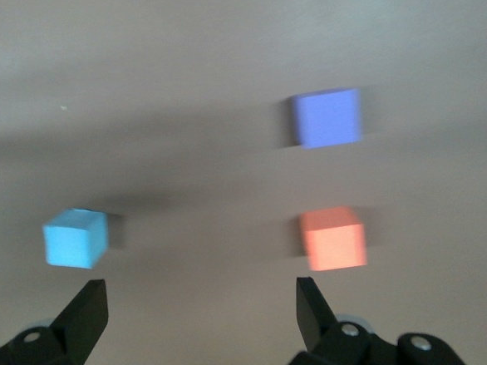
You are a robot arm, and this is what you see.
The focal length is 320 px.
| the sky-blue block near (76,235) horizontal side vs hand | Left. |
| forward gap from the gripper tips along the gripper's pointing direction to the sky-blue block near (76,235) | 272 millimeters. |
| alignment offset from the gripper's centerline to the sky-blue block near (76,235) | Left: 189 millimeters; down: 67 millimeters. |
